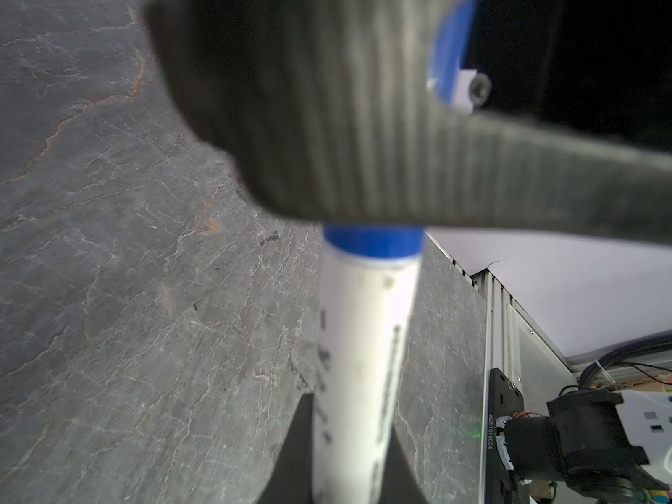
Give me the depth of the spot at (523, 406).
That's 0.436 meters.
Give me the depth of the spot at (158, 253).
That's 0.235 meters.
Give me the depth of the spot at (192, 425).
That's 0.199 meters.
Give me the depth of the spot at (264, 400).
That's 0.234 meters.
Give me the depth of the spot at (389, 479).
That's 0.056 meters.
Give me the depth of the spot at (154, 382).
That's 0.197 meters.
